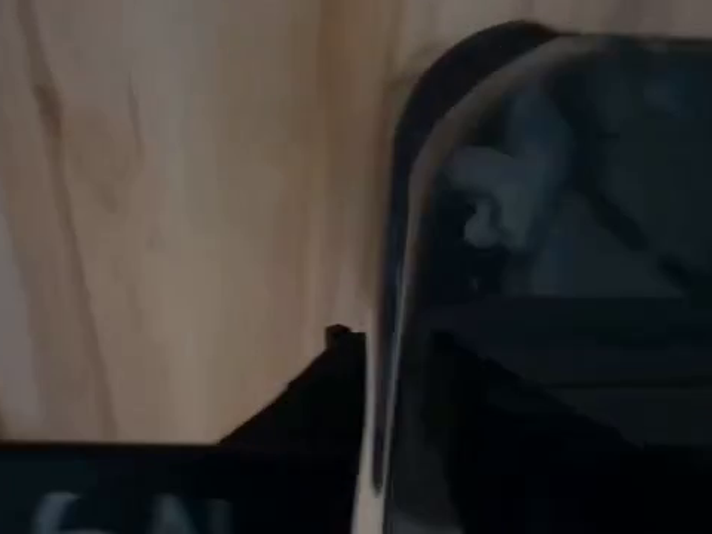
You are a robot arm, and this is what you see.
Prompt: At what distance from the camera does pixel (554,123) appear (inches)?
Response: It's roughly 6.7 in from the lens.

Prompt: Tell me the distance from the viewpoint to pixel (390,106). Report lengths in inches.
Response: It's roughly 6.7 in from the lens.

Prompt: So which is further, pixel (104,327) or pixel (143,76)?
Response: Pixel (104,327) is further away.

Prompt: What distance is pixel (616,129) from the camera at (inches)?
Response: Looks like 6.7 in.

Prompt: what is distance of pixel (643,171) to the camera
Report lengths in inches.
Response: Depth: 7.0 in.

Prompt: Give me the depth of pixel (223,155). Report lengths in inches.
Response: About 6.9 in.

